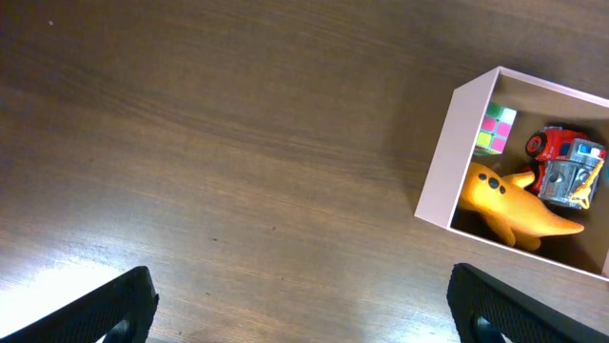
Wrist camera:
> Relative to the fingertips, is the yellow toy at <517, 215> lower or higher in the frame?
Higher
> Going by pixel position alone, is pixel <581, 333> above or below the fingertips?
Below
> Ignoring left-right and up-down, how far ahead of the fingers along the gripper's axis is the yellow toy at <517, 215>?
23.5 centimeters
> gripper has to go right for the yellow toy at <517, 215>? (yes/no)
Yes
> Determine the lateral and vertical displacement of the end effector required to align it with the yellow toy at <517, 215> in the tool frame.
25.2 centimeters to the right and 13.5 centimeters down
